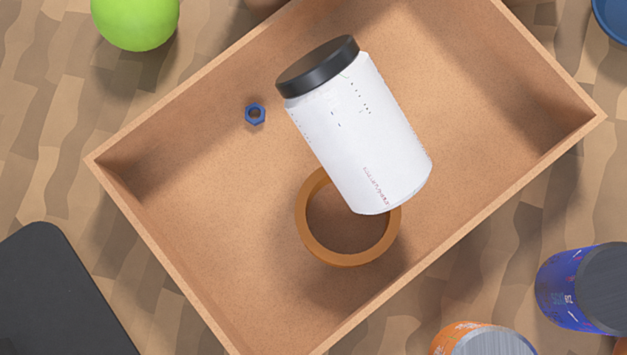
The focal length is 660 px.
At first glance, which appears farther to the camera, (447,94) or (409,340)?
(447,94)

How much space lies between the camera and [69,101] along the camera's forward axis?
2.173 ft

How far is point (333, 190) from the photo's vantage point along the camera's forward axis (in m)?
0.64

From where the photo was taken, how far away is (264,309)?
0.62 metres

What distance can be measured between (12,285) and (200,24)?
0.31 metres

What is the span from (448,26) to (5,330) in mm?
520

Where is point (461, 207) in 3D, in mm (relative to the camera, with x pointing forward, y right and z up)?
(631, 142, -29)

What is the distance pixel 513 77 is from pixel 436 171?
0.407 ft

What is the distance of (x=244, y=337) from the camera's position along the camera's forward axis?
24.16 inches

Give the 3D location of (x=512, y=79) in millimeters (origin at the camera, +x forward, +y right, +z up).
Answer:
(653, 198, 98)

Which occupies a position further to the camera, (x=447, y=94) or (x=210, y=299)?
(x=447, y=94)

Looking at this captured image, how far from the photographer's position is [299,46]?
664 mm

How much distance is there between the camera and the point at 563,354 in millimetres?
608

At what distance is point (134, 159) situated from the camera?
0.64 meters

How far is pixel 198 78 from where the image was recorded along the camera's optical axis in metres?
0.58

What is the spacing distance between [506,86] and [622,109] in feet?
0.38

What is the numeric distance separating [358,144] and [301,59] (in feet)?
0.30

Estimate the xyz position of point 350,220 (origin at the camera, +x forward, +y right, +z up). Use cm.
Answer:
(63.1, 3.5, -4.2)

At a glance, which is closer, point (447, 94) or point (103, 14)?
point (103, 14)

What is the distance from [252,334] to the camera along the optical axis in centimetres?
61.4
